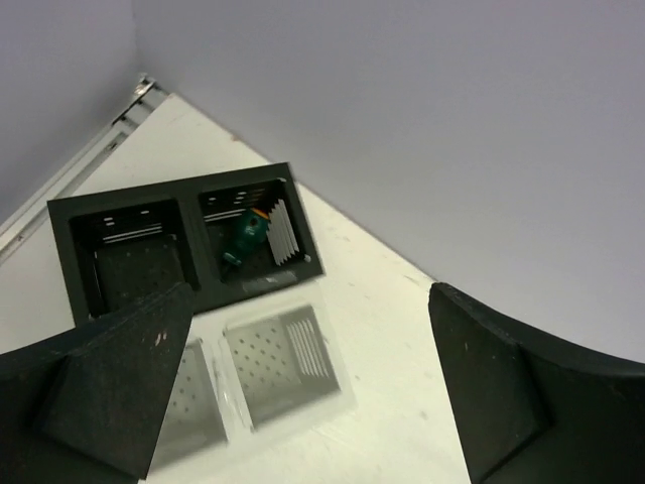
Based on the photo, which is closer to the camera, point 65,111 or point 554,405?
point 554,405

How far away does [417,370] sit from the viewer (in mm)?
492

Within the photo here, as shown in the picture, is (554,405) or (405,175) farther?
(405,175)

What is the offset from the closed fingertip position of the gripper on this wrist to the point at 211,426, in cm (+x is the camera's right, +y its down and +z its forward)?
(-7.9, 11.7, 14.2)

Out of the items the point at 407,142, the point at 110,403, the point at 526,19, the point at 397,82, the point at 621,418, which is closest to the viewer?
the point at 621,418

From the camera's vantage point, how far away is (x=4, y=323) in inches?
14.04

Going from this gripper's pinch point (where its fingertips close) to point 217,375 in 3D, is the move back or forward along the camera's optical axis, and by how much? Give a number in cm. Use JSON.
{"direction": "forward", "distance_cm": 13.8}

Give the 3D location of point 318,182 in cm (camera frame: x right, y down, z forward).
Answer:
(-0.8, -8.0, 48.3)

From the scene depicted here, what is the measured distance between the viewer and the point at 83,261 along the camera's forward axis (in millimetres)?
290

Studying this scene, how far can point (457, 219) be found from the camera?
0.420 meters

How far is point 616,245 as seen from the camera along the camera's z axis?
0.346m

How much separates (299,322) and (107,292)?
188 mm

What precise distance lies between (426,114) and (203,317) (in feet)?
0.806

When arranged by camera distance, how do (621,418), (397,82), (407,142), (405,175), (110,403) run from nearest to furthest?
(621,418) → (110,403) → (397,82) → (407,142) → (405,175)

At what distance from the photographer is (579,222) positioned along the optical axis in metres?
0.345

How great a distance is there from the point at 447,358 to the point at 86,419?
0.336 ft

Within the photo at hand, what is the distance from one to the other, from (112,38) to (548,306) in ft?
1.831

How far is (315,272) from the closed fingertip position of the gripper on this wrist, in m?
0.190

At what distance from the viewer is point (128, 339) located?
0.103 metres

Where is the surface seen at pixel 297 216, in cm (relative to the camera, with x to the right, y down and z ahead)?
(-2.4, -2.7, 34.6)

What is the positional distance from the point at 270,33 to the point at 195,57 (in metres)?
0.114

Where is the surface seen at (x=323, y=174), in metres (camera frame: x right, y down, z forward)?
(-0.003, -0.086, 0.468)

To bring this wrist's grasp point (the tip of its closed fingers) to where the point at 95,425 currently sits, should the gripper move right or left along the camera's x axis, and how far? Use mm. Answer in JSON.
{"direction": "left", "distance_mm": 46}

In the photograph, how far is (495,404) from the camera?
9.2cm

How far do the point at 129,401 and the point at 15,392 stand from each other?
1.60 inches

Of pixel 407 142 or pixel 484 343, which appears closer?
pixel 484 343

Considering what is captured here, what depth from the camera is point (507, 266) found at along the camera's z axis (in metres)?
0.443
